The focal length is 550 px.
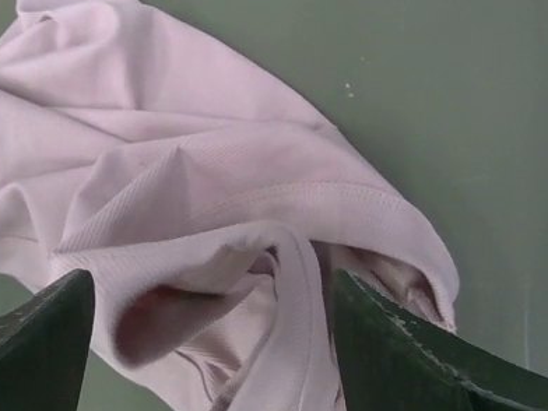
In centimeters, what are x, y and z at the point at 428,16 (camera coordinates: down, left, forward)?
(-9.0, -7.3, 26.7)

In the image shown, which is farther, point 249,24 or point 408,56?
point 249,24

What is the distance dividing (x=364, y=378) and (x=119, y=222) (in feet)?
0.436

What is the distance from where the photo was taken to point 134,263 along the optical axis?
191 mm

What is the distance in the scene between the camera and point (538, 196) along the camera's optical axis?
0.795ft

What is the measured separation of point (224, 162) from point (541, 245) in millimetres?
139

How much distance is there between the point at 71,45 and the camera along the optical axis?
276 mm

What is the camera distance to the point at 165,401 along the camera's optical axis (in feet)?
0.857

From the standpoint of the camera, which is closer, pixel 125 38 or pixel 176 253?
pixel 176 253

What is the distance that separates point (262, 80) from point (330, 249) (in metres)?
0.096

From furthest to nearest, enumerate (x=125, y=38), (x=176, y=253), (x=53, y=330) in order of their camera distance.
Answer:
(x=125, y=38)
(x=176, y=253)
(x=53, y=330)

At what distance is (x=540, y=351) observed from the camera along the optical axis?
0.765 ft

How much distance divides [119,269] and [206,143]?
0.247 feet

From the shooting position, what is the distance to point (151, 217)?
0.752 feet

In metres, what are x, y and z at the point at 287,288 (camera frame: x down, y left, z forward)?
(0.030, -0.004, 0.200)

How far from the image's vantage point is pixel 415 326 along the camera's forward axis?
10.5 centimetres

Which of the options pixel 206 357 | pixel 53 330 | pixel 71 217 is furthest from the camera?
pixel 206 357

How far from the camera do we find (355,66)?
0.895 feet

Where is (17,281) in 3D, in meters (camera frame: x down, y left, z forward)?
(0.045, 0.150, 0.307)

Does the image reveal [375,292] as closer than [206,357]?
Yes

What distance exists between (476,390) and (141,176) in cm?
18.0

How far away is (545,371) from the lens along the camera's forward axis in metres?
0.232

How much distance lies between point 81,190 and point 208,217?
57 mm
